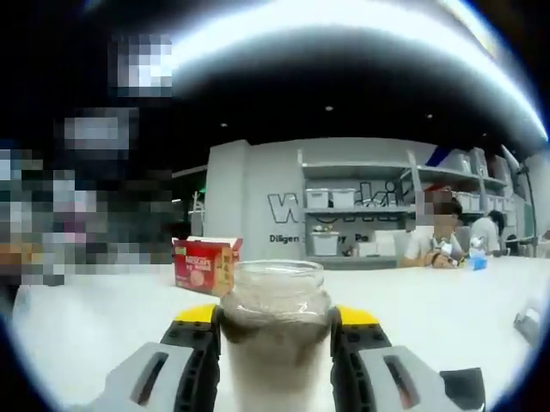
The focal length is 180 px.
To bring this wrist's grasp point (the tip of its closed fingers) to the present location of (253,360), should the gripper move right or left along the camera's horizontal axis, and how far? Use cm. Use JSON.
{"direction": "left", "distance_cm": 2.4}

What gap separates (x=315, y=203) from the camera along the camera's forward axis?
2.106 metres

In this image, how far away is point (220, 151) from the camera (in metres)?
2.867

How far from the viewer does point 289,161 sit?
279.6 centimetres

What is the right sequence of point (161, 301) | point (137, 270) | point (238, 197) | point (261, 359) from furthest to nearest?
point (238, 197) > point (137, 270) > point (161, 301) > point (261, 359)

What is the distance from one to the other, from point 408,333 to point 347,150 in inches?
112.35

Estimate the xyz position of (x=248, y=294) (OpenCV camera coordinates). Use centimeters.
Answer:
(-1.5, 3.9, 9.1)

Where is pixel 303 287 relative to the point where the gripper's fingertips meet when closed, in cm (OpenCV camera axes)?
(0.3, -2.0, -3.5)

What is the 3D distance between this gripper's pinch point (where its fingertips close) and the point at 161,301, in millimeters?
450

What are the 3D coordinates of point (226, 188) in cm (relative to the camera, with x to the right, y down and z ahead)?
(-79.0, -53.0, 276.1)

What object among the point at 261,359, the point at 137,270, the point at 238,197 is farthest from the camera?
the point at 238,197

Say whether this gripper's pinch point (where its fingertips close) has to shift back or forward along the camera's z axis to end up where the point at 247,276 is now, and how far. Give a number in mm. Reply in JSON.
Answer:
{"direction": "back", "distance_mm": 32}

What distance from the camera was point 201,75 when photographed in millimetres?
1438

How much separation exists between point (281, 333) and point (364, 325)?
0.142 feet

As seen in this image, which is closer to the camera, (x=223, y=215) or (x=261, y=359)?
(x=261, y=359)

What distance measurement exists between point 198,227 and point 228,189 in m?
0.750

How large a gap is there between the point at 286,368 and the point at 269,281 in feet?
0.180

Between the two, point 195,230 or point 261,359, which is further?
point 195,230

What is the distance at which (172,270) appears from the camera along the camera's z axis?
81.6 centimetres

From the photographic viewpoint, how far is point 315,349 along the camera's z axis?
0.274ft

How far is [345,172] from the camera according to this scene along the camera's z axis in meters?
2.251

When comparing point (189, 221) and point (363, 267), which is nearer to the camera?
point (363, 267)

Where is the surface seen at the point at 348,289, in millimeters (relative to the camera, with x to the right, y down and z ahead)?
(259, 244, 587)

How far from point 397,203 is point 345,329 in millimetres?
2841

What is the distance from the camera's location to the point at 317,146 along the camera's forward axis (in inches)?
106.53

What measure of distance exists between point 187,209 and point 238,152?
5.952 feet

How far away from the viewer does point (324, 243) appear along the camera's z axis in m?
2.007
